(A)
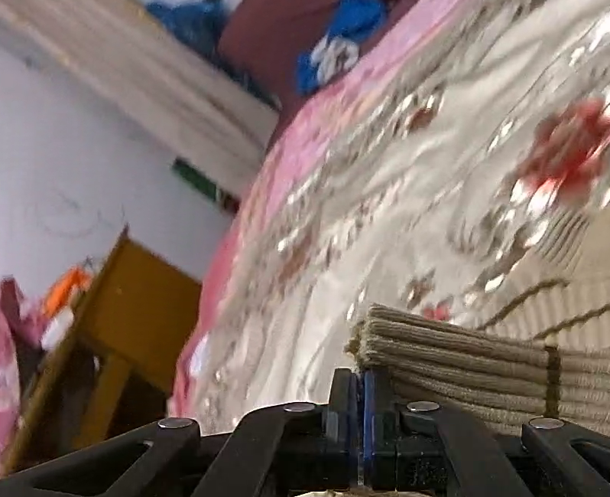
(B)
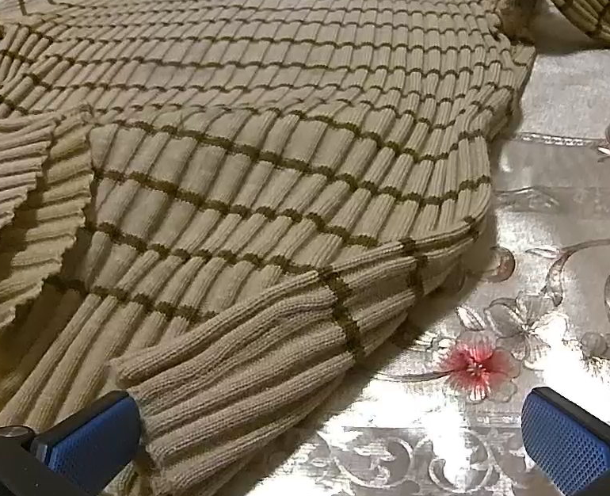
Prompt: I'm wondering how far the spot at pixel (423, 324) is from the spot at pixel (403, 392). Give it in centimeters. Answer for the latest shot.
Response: The direct distance between the spot at pixel (403, 392) and the spot at pixel (423, 324) works out to 3 cm.

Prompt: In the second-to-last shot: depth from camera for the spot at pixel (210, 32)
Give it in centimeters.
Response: The photo places the spot at pixel (210, 32) at a depth of 227 cm.

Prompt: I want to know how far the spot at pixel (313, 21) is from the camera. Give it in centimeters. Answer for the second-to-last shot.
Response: From where the picture was taken, the spot at pixel (313, 21) is about 205 cm away.

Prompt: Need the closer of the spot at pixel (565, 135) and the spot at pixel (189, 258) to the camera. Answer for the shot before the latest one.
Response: Between the spot at pixel (189, 258) and the spot at pixel (565, 135), the nearer to the camera turns out to be the spot at pixel (565, 135).

